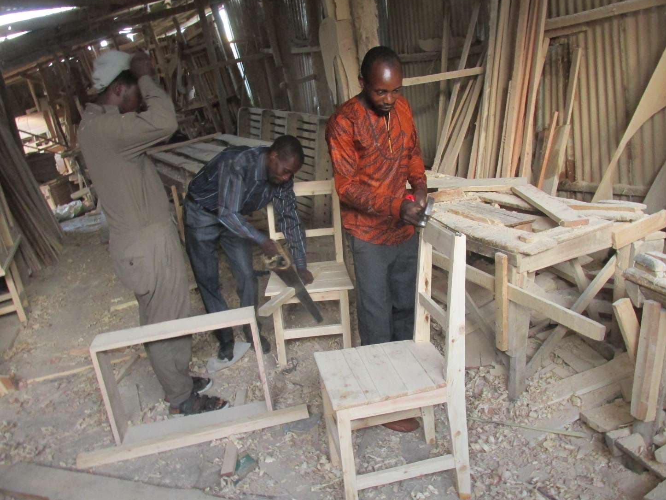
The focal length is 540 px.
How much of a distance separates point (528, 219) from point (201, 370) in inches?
95.5

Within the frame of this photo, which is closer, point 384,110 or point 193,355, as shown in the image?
point 384,110

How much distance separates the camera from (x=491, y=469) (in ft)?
8.70

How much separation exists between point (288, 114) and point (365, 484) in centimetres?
501

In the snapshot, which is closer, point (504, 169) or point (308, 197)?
point (504, 169)

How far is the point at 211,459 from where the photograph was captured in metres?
2.94

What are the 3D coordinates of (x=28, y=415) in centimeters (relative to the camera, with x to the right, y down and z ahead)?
(-201, 109, 355)

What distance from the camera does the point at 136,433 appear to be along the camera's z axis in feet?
10.3

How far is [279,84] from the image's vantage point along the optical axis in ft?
28.9

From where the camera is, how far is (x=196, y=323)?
2912mm

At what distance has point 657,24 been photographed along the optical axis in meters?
3.59

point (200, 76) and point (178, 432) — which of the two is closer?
point (178, 432)

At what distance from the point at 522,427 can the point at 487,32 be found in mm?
3488

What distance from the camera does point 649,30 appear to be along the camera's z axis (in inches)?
144

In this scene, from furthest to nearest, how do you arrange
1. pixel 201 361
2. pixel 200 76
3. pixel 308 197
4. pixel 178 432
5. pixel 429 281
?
pixel 200 76, pixel 308 197, pixel 201 361, pixel 178 432, pixel 429 281

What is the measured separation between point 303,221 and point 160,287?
3431mm

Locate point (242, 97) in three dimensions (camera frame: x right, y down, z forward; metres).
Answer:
(-1.72, -2.89, 10.19)

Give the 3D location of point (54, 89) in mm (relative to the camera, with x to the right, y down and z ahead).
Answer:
(-6677, -3854, 12851)

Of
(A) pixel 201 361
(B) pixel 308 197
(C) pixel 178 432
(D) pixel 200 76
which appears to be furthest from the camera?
(D) pixel 200 76

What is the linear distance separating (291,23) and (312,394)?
6.54 meters

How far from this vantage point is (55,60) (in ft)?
35.7

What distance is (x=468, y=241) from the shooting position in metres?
2.93

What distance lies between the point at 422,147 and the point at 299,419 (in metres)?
3.95
